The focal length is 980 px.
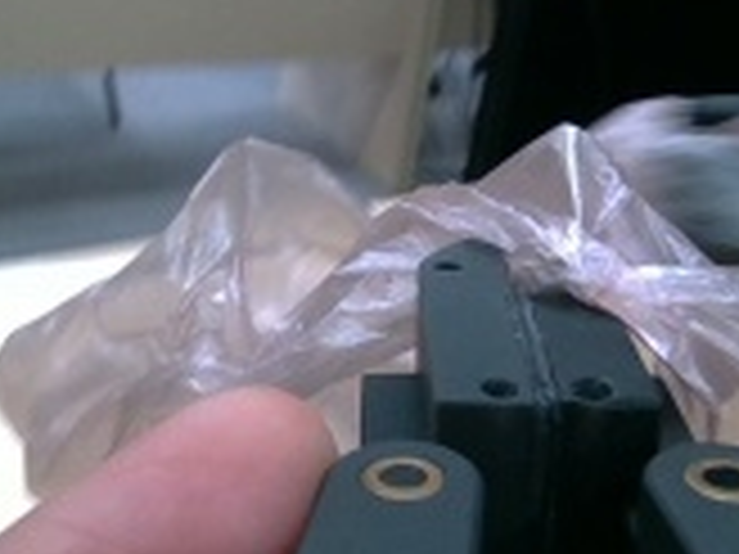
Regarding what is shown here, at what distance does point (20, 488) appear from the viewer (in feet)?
1.353

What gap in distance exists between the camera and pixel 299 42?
1.940 m

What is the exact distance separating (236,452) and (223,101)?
8.205 ft

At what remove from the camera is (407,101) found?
2095mm

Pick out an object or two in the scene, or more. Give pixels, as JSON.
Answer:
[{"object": "bag", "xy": [236, 267]}]

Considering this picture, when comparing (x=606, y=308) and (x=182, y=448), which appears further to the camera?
(x=606, y=308)

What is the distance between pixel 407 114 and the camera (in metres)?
2.106

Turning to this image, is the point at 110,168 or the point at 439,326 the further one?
the point at 110,168

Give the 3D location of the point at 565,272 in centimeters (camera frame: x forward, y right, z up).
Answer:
(11.2, 2.3, 0.1)

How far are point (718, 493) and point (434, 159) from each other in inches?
85.88

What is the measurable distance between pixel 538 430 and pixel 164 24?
1789 mm

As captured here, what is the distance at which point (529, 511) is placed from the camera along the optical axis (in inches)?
3.20

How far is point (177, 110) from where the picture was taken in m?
2.404

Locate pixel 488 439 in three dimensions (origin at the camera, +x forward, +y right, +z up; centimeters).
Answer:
(8.1, 1.0, -1.3)

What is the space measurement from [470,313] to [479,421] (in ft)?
0.062

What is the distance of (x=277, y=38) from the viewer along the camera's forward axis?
6.255 feet

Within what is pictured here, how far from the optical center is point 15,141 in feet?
6.977

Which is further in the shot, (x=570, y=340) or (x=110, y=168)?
(x=110, y=168)
